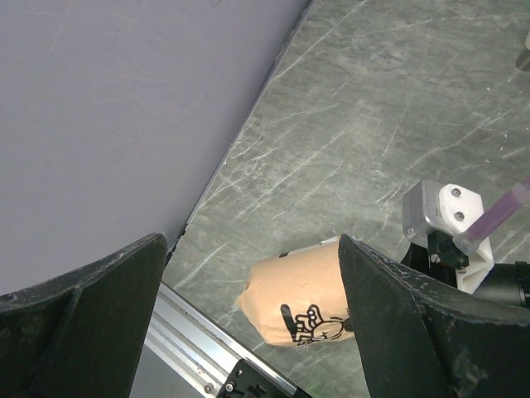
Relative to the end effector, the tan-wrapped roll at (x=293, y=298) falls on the right.
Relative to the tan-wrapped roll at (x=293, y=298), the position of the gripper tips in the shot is higher.
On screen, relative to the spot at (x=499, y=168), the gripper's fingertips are lower.
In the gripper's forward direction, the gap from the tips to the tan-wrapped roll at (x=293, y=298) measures 2.0 inches.
